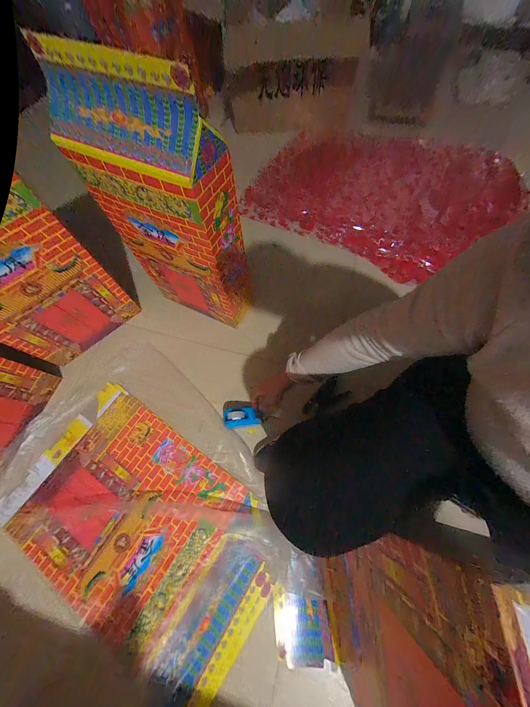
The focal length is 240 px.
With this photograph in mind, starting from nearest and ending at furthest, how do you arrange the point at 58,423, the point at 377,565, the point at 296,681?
1. the point at 377,565
2. the point at 296,681
3. the point at 58,423

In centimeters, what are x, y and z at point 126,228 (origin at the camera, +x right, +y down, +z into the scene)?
(-34.6, -31.0, 60.1)

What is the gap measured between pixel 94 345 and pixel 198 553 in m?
0.72

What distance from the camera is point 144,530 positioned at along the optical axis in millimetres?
628

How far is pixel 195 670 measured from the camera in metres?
0.52

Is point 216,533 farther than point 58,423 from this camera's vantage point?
No

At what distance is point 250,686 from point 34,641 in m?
0.63

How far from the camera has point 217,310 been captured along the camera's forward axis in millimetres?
776

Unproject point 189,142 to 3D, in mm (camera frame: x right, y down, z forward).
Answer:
(-114, -320, 366)

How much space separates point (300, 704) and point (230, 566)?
276mm

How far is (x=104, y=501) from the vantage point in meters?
0.65

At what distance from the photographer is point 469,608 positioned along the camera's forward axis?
7.43 inches

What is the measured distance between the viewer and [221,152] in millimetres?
410

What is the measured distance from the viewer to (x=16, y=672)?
0.62m

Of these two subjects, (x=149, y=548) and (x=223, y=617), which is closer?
(x=223, y=617)

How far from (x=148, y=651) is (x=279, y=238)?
1277 mm

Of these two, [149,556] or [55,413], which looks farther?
[55,413]

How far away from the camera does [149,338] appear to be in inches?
33.23

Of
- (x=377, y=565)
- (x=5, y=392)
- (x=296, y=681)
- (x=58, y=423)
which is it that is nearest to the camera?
(x=377, y=565)

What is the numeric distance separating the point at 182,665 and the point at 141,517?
310mm

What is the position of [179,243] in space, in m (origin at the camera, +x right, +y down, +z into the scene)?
(-0.195, -0.250, 0.550)

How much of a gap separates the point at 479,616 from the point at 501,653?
0.02 metres

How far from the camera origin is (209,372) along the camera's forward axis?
0.80 meters
